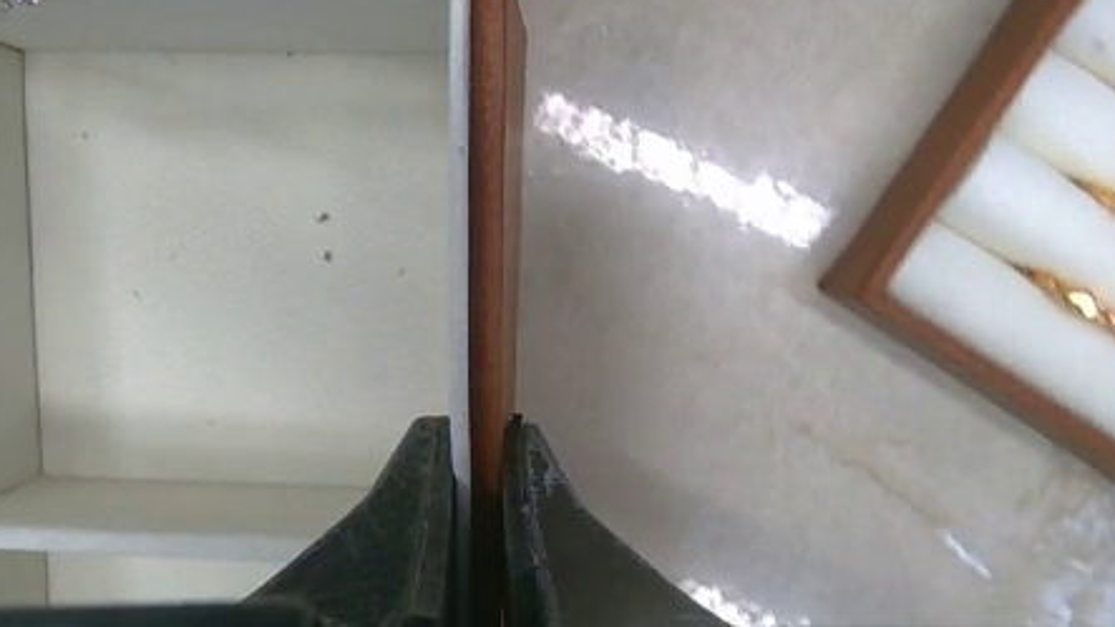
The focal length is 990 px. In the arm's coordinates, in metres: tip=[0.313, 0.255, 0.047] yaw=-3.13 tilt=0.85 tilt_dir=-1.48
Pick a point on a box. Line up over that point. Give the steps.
Box: at (1053, 142)
Where the gripper would land: (495, 417)
Error right in the image ≈ 0.088 m
Error up in the image ≈ 0.046 m
Image right, in the arm's axes = (cos(yaw), sin(yaw)) = (cos(-3.13), sin(-3.13)) = (-1.000, -0.012)
Image up, in the arm's axes = (-sin(yaw), cos(yaw)) = (0.012, -1.000)
Move = error right × image right + error up × image up = 0.088 × (-1.000, -0.012) + 0.046 × (0.012, -1.000) = (-0.087, -0.047) m
Target = tip + move = (0.313, 0.255) + (-0.087, -0.047) = (0.226, 0.208) m
Distance to move = √((-0.087)² + (-0.047)²) = 0.099 m
Already lined up (within 0.02 m)? 0.099 ≥ 0.02, so no
